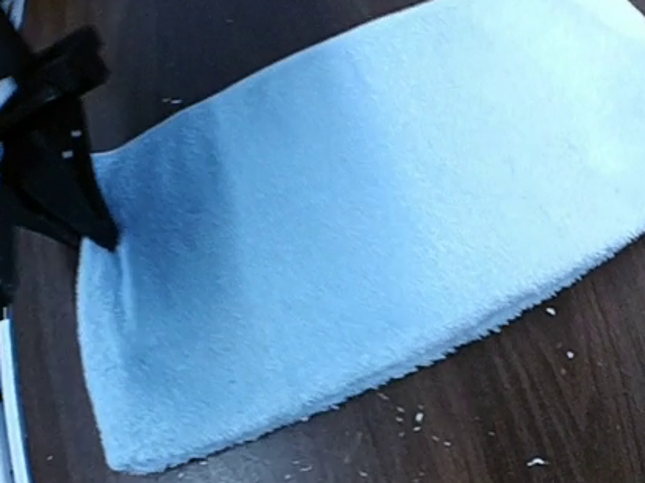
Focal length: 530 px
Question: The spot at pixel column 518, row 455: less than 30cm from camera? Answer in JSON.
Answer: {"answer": true}

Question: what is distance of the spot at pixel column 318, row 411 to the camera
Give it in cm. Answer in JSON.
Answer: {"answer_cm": 22.3}

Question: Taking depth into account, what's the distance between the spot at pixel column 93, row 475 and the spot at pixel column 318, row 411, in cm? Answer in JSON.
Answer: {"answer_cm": 12.1}

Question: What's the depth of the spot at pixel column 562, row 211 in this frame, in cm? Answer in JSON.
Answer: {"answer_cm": 22.7}

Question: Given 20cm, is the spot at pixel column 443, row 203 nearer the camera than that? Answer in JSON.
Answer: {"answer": false}

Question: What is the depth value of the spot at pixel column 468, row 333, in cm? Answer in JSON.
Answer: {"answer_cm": 22.0}

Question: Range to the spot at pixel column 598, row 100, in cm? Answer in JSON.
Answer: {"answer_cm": 24.3}

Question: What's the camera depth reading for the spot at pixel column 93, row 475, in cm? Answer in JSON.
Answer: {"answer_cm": 23.0}

